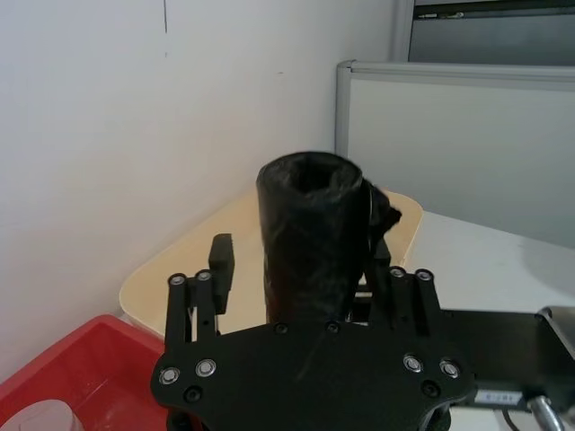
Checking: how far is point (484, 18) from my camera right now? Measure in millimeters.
692 millimeters
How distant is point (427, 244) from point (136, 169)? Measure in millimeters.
432 millimeters
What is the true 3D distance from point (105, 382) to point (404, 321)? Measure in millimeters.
339 millimeters
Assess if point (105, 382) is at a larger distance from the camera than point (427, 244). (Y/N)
N
